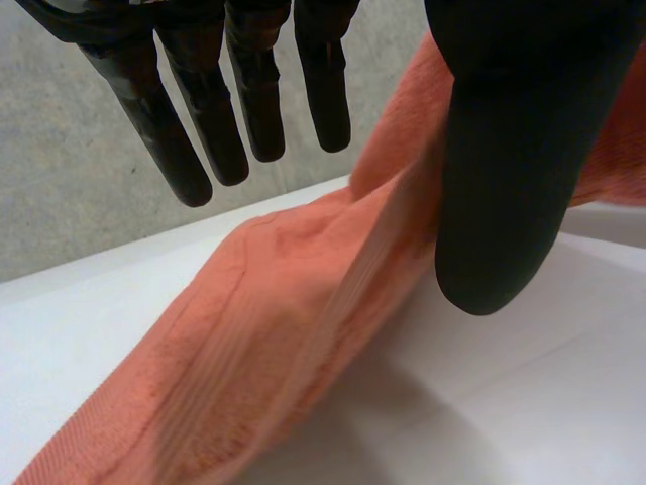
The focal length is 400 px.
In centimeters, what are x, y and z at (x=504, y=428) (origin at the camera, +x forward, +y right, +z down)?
(16.6, 7.6, 7.7)

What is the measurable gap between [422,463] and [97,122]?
58.6cm

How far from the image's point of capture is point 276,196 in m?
0.66

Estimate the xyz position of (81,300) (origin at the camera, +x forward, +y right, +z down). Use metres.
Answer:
(0.385, -0.238, 0.054)

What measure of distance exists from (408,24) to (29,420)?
72.1 centimetres

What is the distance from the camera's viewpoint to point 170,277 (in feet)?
1.27

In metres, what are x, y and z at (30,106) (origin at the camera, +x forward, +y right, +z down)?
(0.517, -0.386, -0.183)

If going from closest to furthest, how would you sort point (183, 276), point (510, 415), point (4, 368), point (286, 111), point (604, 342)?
point (510, 415)
point (604, 342)
point (4, 368)
point (183, 276)
point (286, 111)

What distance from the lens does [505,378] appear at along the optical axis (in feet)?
0.63

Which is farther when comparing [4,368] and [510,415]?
[4,368]

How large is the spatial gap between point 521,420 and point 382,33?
65.0 centimetres

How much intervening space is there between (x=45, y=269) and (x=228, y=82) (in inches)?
14.97

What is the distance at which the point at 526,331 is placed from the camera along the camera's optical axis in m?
0.22

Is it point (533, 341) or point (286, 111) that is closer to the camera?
point (533, 341)

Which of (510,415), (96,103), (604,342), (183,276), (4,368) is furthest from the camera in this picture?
(96,103)

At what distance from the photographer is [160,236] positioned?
578 millimetres

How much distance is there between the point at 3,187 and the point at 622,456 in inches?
26.74

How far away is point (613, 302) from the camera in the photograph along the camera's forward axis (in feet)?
0.74

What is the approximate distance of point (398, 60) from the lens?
676mm

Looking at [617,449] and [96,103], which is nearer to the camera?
[617,449]

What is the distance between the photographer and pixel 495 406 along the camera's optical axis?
0.18 m

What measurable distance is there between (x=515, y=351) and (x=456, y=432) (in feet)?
0.20

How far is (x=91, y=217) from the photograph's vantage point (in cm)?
57.1
